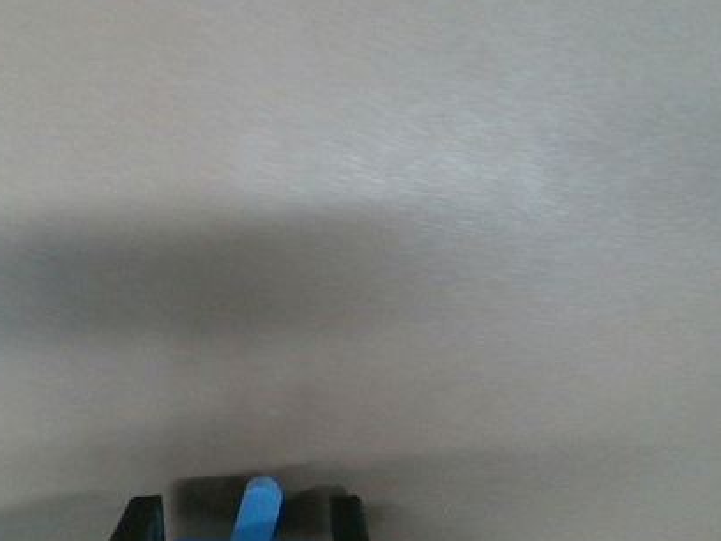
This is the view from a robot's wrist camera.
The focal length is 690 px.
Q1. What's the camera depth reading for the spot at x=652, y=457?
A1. 15.6 centimetres

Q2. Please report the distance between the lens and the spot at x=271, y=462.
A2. 15.0 centimetres

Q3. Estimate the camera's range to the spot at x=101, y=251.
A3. 14.4 centimetres

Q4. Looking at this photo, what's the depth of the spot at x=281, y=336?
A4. 14.8 centimetres

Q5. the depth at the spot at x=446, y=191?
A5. 14.9 centimetres

